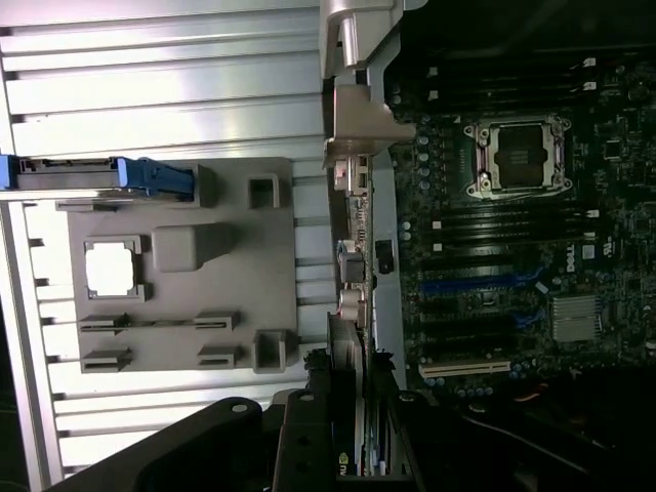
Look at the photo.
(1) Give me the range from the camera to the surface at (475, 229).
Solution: Depth: 0.382 m.
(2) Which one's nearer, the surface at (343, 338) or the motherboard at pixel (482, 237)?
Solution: The closer one is the surface at (343, 338).
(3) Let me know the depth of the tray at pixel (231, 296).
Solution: The tray at pixel (231, 296) sits about 0.399 m away.
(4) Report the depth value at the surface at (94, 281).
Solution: I'd say 0.378 m.
